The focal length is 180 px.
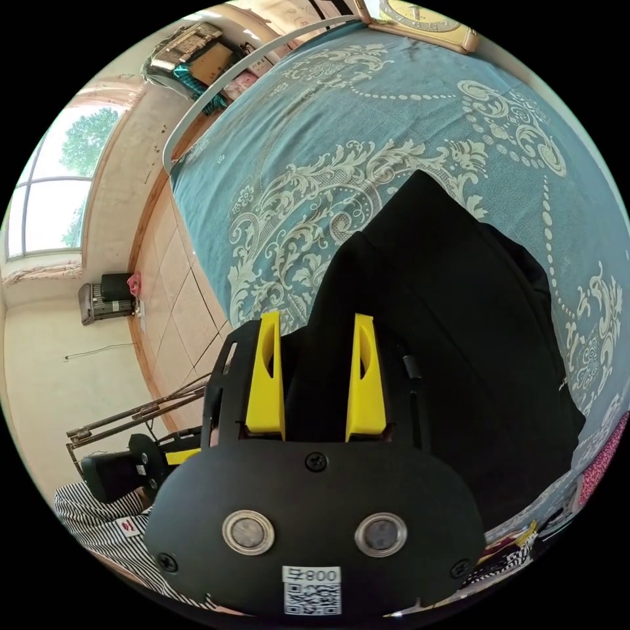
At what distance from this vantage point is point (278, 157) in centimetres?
25.8

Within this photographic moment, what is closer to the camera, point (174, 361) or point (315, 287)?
point (315, 287)

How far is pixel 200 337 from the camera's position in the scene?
1.385 metres

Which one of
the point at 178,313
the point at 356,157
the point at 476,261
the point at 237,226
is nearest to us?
the point at 476,261

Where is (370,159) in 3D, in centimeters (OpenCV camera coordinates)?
(7.8, -23.7, 20.4)

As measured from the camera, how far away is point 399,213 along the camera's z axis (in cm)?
15.6

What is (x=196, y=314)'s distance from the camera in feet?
4.482

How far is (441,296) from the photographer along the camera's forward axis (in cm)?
15.2

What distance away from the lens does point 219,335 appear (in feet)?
4.141

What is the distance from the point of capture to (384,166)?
0.652 feet

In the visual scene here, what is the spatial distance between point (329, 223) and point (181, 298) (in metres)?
1.795

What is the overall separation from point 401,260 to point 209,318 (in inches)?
57.62

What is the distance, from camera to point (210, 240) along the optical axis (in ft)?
1.126

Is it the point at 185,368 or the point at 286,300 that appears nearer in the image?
the point at 286,300

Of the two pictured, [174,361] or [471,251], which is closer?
[471,251]

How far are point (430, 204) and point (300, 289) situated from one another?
7.91 inches

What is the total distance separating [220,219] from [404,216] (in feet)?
1.165

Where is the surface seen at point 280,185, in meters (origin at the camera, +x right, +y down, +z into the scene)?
(-0.064, -0.231, 0.263)

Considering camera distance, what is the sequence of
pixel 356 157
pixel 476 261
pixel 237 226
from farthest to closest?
pixel 237 226 > pixel 356 157 > pixel 476 261

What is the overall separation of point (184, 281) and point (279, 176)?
162.6cm

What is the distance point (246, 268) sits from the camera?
12.10 inches

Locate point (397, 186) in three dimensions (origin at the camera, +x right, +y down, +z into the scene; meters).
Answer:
(0.109, -0.183, 0.198)

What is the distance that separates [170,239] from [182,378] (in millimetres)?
1561
